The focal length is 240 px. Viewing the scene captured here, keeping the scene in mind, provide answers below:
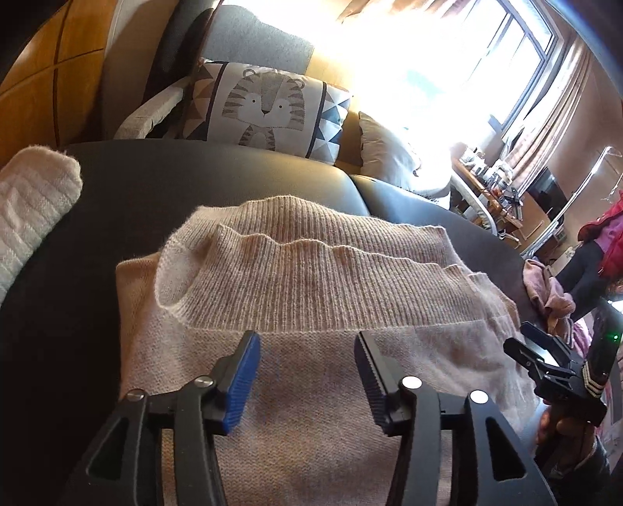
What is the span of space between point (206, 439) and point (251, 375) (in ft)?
0.147

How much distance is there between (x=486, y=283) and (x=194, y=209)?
0.404m

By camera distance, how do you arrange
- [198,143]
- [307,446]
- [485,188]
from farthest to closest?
[485,188] > [198,143] > [307,446]

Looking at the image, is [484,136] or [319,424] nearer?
[319,424]

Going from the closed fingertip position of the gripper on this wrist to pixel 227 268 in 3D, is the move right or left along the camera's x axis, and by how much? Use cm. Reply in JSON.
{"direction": "left", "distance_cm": 5.3}

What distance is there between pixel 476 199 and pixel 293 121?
0.802m

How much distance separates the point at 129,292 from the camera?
123mm

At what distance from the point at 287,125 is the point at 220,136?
20.1cm

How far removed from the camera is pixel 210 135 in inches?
22.76

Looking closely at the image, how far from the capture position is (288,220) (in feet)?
0.662

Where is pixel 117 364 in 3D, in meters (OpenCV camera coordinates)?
(-0.127, 0.063, 0.113)

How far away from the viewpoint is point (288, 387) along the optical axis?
12.2cm

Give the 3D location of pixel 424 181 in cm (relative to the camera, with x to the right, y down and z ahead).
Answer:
(45.8, -34.7, 80.5)

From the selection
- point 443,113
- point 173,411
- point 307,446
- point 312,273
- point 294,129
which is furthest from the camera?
point 443,113

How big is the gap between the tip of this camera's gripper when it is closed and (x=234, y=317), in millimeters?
44

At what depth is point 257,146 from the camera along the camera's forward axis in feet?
2.079

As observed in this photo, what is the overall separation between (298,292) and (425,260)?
0.154m

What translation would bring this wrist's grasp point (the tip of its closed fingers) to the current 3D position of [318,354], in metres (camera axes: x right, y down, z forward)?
(0.007, 0.015, 0.006)

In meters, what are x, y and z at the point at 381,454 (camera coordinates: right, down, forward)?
(0.045, 0.111, 0.108)

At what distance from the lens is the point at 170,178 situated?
0.232 metres

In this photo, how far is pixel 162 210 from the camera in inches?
7.91

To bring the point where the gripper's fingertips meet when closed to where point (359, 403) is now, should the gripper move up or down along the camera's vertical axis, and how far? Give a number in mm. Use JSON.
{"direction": "down", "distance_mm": 44}

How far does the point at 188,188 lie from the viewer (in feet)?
0.756

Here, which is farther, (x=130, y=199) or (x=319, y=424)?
(x=130, y=199)

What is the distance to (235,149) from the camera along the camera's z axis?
1.022ft

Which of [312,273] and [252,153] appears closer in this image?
[312,273]

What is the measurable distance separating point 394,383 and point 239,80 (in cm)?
77.5
